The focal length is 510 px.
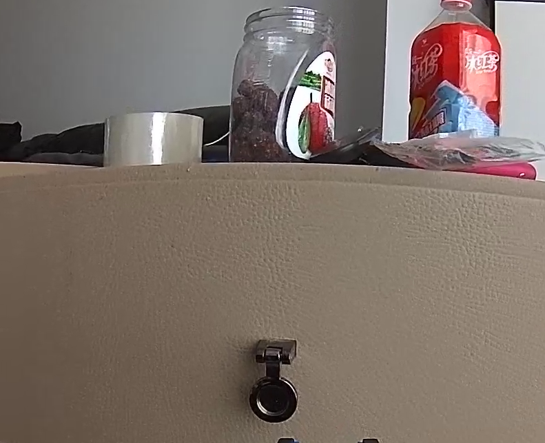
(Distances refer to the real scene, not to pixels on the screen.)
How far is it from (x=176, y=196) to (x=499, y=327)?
0.167 meters

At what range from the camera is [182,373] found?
9.86 inches

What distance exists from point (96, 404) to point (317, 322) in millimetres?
133

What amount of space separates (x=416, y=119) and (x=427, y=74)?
1.91 inches

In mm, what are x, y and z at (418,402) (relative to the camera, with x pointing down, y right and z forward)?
(87, 71, 230)

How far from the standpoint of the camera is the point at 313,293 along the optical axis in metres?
0.237

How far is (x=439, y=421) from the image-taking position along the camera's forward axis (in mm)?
228

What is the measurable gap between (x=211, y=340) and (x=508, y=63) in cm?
96.9

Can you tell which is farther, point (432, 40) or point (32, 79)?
point (32, 79)

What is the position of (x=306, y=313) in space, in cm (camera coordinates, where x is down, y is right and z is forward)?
(4.3, 1.6, 23.8)

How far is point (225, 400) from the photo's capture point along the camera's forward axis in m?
0.247

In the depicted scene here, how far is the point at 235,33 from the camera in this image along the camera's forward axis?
2052 mm

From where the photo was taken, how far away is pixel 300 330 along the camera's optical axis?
23.9cm

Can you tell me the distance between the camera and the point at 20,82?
299.7cm

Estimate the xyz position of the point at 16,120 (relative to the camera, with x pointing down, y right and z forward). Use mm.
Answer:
(-724, -1657, 3012)

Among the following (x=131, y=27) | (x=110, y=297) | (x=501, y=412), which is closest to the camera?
(x=501, y=412)

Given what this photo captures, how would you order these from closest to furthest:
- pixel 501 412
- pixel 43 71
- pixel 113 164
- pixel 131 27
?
pixel 501 412
pixel 113 164
pixel 131 27
pixel 43 71

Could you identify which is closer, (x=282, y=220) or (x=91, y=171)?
(x=282, y=220)

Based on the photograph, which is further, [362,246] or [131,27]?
[131,27]

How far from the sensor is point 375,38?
1739mm

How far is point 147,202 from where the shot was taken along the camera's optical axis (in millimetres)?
251

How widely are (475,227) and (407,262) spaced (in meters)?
0.036
